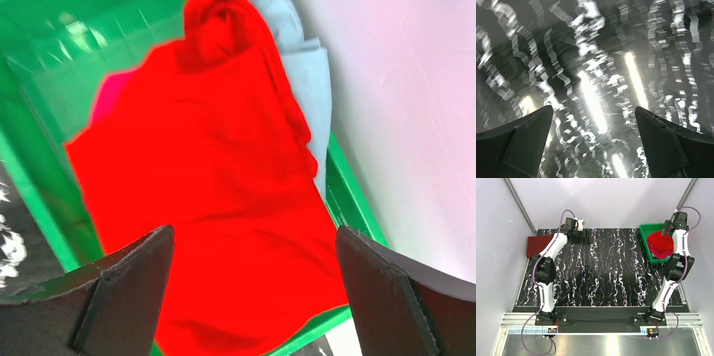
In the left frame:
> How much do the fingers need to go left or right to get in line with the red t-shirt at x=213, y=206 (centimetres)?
The side-to-side move that centers the gripper on the red t-shirt at x=213, y=206 is 3.0 cm to the left.
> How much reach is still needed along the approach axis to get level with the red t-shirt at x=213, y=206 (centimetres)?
Moving straight along its axis, the tool tip reaches the level of the red t-shirt at x=213, y=206 after 5.8 cm.
